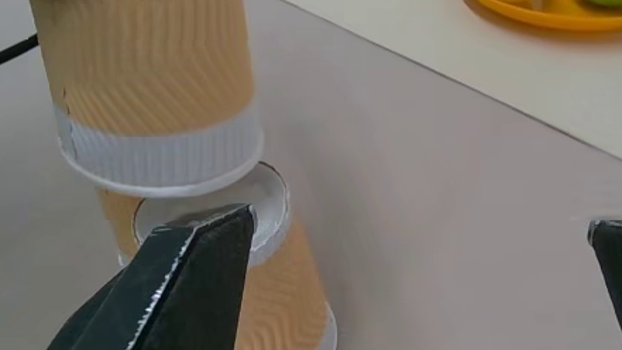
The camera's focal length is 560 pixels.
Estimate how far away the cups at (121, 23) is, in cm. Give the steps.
Actual span ≈ 5.5 cm
Endpoints: (40, 36), (242, 5)
Span in the image = √((242 − 40)² + (36 − 5)²) = 204 px
Distance from the camera = focal length × actual span / span in the image = 560 × 5.5 / 204 = 15.1 cm
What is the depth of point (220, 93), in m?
0.162
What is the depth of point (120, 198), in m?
0.179
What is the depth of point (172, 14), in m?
0.144
